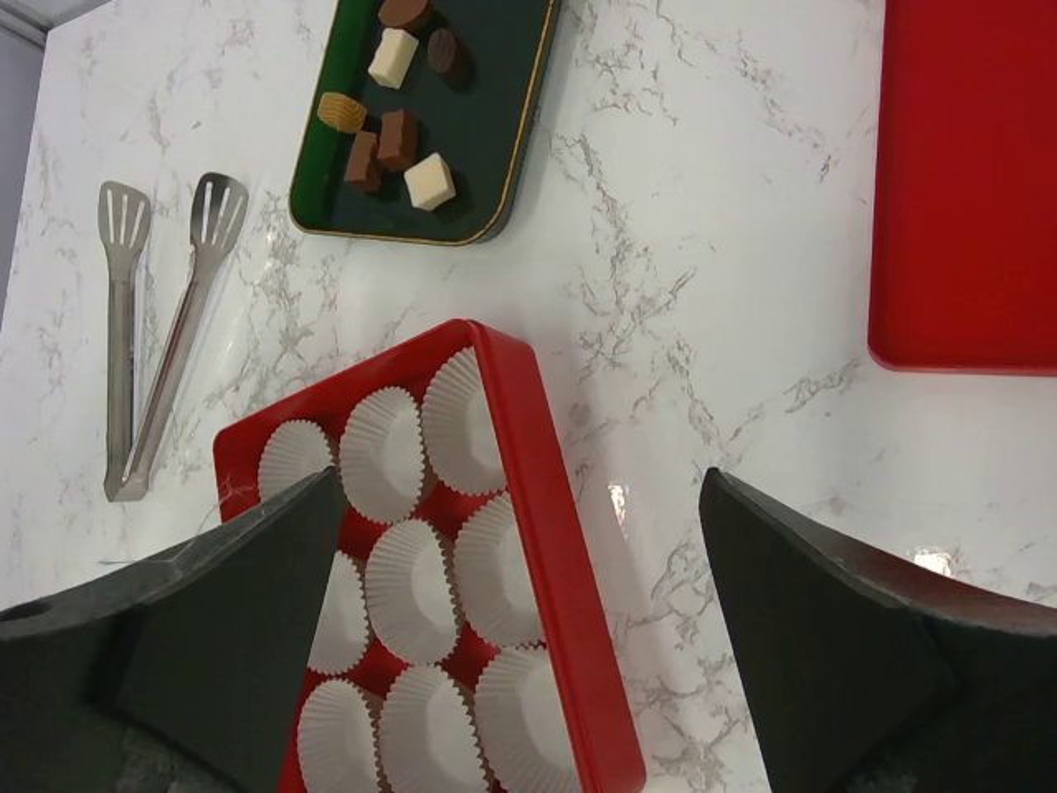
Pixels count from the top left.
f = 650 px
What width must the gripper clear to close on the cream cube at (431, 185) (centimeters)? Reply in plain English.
The true width of the cream cube at (431, 185) is 3.0 centimeters.
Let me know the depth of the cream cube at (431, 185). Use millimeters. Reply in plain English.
The range from the camera to the cream cube at (431, 185) is 399 millimeters.
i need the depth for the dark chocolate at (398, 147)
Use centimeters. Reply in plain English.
The camera sees the dark chocolate at (398, 147) at a depth of 41.9 centimeters.
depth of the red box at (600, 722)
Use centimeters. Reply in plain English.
The depth of the red box at (600, 722) is 28.7 centimeters.
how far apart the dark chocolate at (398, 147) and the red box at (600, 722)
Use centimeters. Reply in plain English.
Taking depth into account, the dark chocolate at (398, 147) and the red box at (600, 722) are 35.4 centimeters apart.
